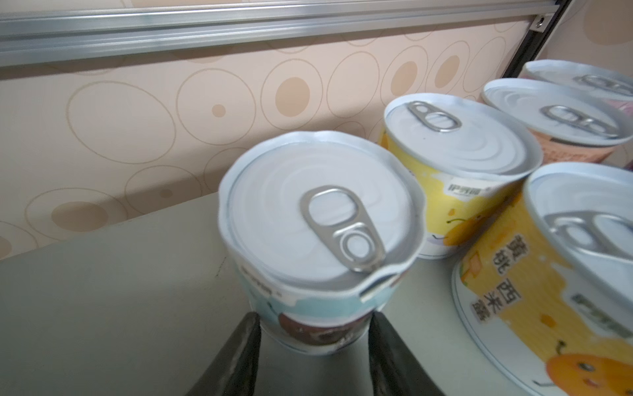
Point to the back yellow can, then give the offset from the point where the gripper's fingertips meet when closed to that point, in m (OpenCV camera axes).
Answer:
(459, 154), offset (0.069, -0.070, 0.010)

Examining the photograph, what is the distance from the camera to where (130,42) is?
206 millimetres

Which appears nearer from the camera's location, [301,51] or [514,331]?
[514,331]

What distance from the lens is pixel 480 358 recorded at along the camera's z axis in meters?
0.101

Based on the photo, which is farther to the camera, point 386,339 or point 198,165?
point 198,165

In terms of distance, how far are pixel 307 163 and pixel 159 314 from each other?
0.100 meters

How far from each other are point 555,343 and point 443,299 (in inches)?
1.74

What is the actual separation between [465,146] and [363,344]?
0.101 metres

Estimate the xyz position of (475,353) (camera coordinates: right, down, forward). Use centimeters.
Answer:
(7.5, 6.8, 10.3)

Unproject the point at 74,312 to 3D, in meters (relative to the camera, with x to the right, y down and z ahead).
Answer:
(-0.116, 0.052, 0.107)

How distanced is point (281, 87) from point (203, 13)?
12.7 centimetres

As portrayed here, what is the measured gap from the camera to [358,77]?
37.3cm

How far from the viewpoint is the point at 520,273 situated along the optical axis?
3.25 inches

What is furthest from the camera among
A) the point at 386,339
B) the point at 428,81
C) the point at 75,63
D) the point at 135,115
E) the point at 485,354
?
the point at 428,81

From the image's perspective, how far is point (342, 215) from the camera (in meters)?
0.075

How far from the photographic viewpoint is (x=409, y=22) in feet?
1.032

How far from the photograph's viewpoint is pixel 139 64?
0.244 m

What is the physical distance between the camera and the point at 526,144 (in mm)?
109
